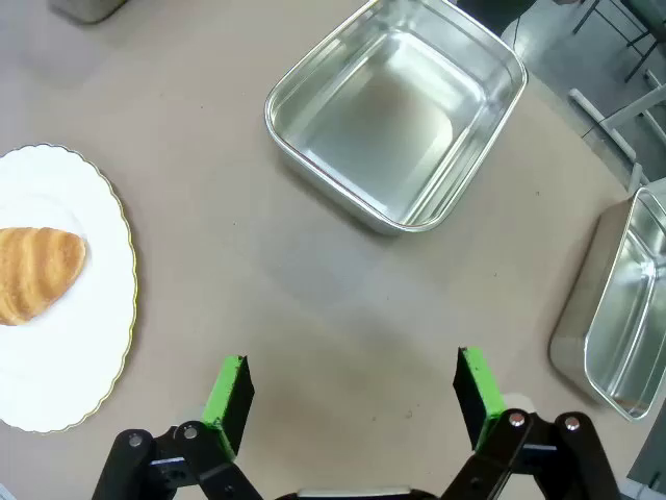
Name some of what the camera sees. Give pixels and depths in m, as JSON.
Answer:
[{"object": "bread", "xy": [36, 273], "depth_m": 0.195}]

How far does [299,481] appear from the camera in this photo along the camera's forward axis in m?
0.233

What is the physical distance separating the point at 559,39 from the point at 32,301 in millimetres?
2168

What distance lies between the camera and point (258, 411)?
0.775 feet

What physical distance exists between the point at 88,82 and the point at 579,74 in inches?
78.53

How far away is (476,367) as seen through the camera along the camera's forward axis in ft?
0.389

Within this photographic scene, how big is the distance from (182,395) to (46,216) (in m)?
0.169

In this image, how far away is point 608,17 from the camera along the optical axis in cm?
155.3

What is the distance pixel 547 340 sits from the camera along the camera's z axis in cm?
26.9

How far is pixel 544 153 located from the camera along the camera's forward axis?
0.955 feet

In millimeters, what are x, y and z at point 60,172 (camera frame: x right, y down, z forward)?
(-205, -64, 225)

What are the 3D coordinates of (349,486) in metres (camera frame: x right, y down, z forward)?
(0.011, 0.165, 0.236)

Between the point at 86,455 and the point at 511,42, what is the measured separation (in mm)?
1909

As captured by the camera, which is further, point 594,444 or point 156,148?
point 156,148

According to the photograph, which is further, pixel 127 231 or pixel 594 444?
pixel 127 231

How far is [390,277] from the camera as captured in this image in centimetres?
25.9

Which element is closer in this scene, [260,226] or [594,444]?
[594,444]

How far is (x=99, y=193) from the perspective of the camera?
227mm
